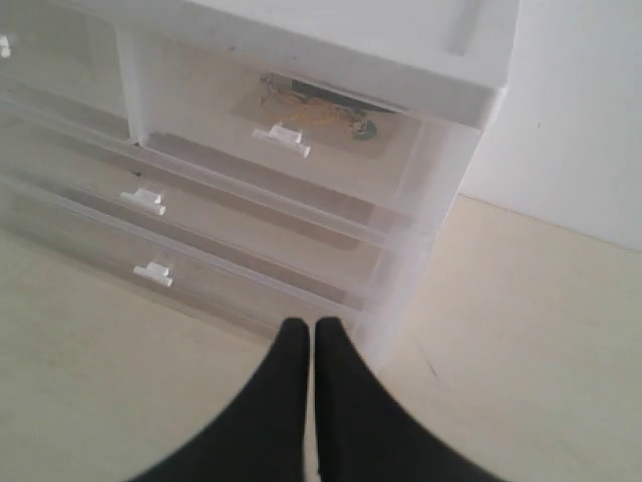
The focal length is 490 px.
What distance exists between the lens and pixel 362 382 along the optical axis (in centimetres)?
8.6

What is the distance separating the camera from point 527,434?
1.153 feet

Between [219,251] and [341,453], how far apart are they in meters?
0.279

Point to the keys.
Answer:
(316, 106)

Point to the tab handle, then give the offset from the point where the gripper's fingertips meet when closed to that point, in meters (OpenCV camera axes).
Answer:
[282,139], offset (-0.019, -0.076, 0.144)

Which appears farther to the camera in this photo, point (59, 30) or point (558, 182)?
point (558, 182)

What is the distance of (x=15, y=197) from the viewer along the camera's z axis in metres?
0.390

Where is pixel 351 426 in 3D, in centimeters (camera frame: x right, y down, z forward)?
(0.5, 3.0, 7.3)

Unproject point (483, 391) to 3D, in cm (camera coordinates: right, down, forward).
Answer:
(12.1, 12.6, 37.0)

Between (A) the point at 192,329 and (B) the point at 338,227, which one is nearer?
(B) the point at 338,227

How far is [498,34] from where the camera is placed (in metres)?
0.228

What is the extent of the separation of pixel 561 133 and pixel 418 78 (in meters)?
0.302

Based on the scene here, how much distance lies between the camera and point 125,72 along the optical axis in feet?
0.867

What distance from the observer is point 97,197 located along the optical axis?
0.345m

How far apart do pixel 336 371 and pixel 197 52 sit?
0.204 metres

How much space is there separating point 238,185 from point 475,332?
9.47 inches

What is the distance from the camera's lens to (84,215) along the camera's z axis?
363mm

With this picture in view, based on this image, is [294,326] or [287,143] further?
[287,143]

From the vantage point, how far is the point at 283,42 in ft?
0.704
